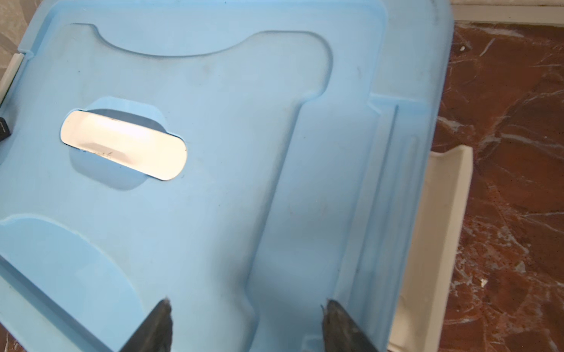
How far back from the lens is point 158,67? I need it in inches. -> 6
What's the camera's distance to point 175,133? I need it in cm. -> 15
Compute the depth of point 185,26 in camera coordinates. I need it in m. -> 0.16
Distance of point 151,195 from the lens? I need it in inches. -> 6
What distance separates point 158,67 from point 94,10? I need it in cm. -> 10
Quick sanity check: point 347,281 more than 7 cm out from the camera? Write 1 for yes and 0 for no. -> 1
